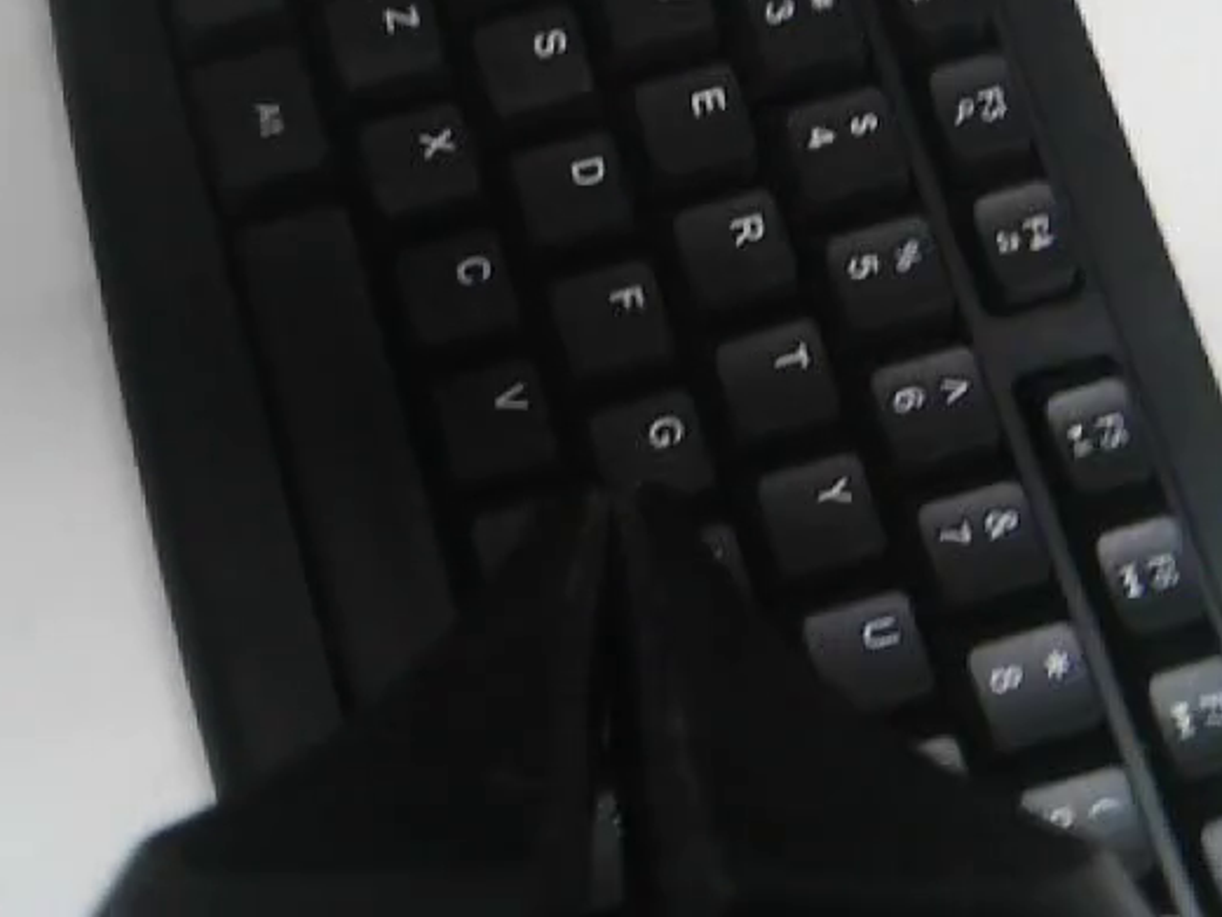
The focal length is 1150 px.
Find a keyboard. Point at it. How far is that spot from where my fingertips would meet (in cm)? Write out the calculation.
Where the fingertips would meet: at (611, 631), depth ≈ 12.0 cm
Keyboard: at (317, 378), depth ≈ 15.6 cm
Forward = object depth - fingertip depth = 15.6 - 12.0 = 3.6 cm
Right of the fingertips ≈ -3.9 cm
Down from the fingertips ≈ -2.4 cm
Total distance = √(forward² + right² + down²) = √(3.6² + (-3.9)² + (-2.4)²) = 5.8 cm
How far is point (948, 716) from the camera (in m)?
0.149
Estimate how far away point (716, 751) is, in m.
0.067
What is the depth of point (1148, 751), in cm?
14.8
